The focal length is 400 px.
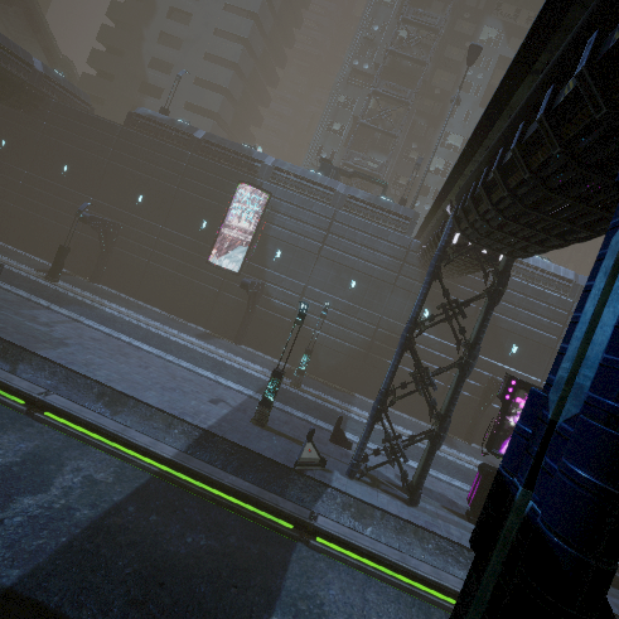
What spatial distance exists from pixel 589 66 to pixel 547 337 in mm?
26210

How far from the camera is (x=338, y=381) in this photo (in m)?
29.7

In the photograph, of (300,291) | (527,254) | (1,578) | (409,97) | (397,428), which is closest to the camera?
(1,578)

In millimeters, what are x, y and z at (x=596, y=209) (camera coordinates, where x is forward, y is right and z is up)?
(7164, 5528, 1913)

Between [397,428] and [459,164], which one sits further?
[397,428]

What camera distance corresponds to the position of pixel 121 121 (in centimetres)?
4749

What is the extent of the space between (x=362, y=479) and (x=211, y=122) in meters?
42.4

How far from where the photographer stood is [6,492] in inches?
440

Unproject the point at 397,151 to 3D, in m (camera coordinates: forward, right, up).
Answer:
(40.67, 9.34, 16.51)

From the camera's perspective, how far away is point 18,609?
771cm

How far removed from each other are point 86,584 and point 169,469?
466 centimetres

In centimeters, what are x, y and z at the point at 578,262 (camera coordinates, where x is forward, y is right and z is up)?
(6285, 4481, 778)

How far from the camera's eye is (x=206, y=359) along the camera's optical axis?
24.0 m

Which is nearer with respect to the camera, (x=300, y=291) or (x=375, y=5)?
(x=300, y=291)

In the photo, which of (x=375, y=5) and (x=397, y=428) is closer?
(x=397, y=428)

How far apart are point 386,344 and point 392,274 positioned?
5143 millimetres

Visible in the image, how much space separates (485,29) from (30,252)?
159ft

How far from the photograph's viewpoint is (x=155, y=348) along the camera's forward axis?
74.4ft

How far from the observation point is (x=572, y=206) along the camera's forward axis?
25.3 ft

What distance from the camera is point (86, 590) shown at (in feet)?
30.5

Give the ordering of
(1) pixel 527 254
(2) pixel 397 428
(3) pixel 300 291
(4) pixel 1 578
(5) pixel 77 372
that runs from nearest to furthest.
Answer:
(4) pixel 1 578, (1) pixel 527 254, (5) pixel 77 372, (2) pixel 397 428, (3) pixel 300 291

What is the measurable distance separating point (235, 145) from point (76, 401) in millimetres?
22331

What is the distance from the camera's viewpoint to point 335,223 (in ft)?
96.0
